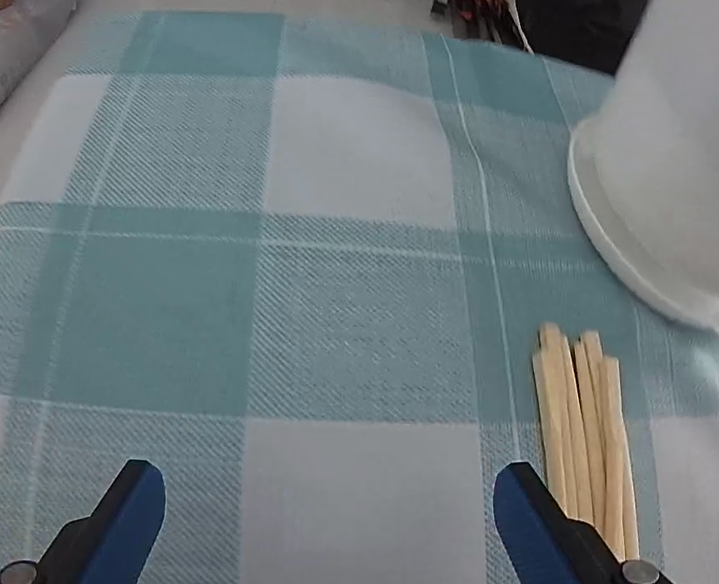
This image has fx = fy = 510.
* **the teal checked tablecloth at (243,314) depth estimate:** 15.4 centimeters
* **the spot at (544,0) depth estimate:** 46.5 centimeters
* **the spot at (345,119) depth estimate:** 20.1 centimeters
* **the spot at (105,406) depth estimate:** 13.2 centimeters
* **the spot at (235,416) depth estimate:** 13.9 centimeters
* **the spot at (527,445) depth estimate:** 15.0 centimeters
